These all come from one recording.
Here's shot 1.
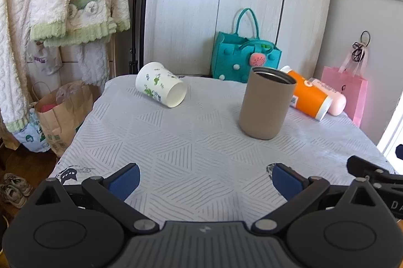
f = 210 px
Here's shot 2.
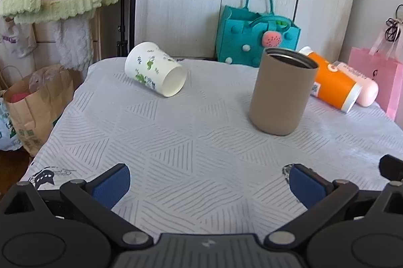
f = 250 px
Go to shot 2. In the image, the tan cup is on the right.
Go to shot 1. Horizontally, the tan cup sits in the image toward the right.
